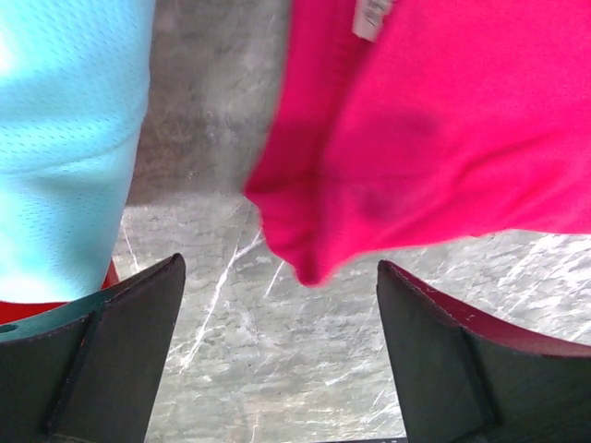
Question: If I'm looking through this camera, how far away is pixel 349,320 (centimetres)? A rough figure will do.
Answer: 25 cm.

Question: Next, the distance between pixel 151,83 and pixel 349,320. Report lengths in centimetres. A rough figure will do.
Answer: 19 cm.

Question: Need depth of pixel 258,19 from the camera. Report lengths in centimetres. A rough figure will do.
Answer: 15 cm.

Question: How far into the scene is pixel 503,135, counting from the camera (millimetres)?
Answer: 187 mm.

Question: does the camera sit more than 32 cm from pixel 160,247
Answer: No.

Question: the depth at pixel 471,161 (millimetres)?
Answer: 190 mm.

